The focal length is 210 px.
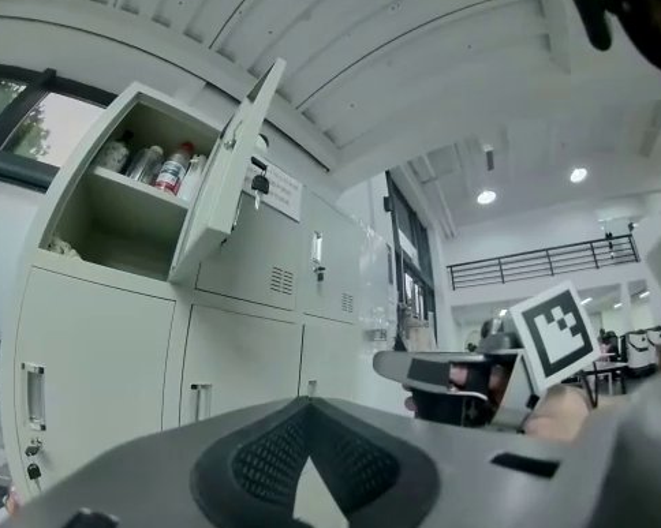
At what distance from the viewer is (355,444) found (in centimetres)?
6.3

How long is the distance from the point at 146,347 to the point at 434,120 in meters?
1.744

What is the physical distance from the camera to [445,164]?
4.396 meters

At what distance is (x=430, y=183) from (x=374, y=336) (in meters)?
5.030

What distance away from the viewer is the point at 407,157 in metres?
1.463

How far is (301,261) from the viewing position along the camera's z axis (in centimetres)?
58.8

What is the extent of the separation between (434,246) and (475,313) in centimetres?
229.5

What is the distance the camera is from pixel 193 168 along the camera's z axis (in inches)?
19.40

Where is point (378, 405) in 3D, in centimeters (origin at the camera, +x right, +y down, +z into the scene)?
(19.4, 52.3, 65.9)

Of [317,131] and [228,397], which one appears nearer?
[228,397]

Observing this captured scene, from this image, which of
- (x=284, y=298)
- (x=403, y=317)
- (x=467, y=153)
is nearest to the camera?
(x=284, y=298)

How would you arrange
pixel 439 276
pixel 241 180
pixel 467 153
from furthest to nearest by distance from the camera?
pixel 439 276, pixel 467 153, pixel 241 180

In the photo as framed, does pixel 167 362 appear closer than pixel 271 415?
No

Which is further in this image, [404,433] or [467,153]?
[467,153]

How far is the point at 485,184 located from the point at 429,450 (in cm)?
632.0

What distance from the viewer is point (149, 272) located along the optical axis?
22.20 inches

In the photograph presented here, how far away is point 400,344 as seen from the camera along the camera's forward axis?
2.064 meters

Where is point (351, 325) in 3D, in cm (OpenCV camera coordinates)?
(7.8, 21.7, 71.2)

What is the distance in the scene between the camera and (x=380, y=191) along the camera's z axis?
260.4cm

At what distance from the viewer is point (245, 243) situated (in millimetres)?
458

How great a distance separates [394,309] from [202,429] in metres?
2.232

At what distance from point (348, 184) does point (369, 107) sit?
2.105 ft

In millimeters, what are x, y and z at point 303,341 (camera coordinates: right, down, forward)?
(-70, 208, 523)
